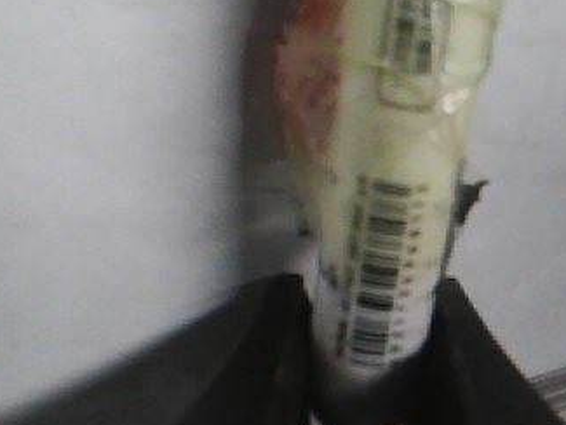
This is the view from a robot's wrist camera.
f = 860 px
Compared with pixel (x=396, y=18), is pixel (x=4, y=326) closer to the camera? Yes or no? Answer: no
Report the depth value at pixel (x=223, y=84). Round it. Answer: 11 centimetres, roughly.
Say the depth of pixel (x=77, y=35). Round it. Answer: Depth: 10 centimetres.
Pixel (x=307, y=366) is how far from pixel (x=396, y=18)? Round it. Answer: Straight line: 4 centimetres.
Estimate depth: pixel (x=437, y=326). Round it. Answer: It's roughly 10 centimetres from the lens.
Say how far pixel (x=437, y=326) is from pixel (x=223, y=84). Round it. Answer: Approximately 4 centimetres.
